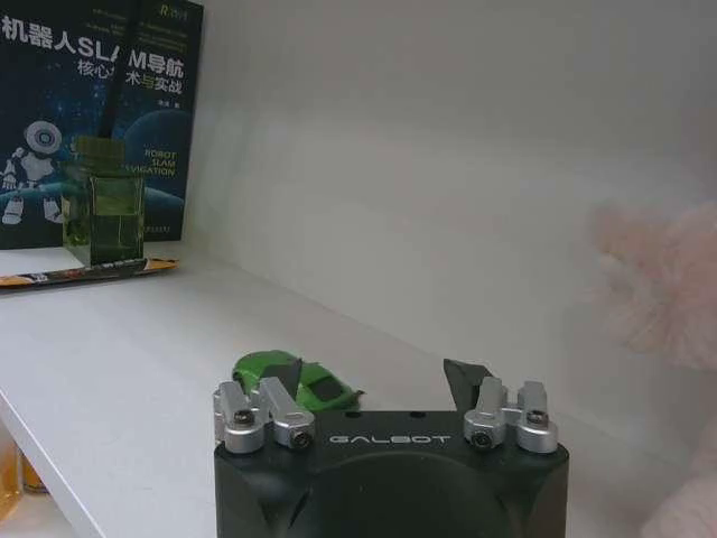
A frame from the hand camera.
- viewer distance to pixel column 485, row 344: 360 mm.
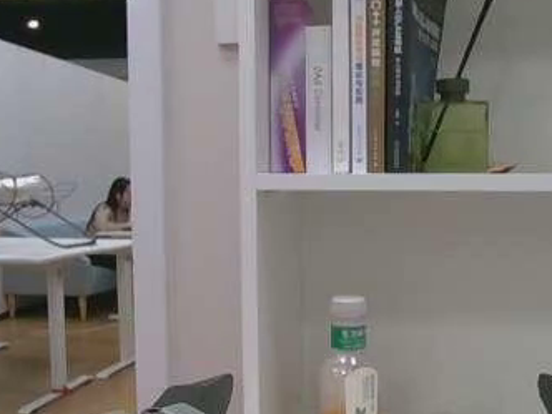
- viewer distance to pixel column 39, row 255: 3302 mm.
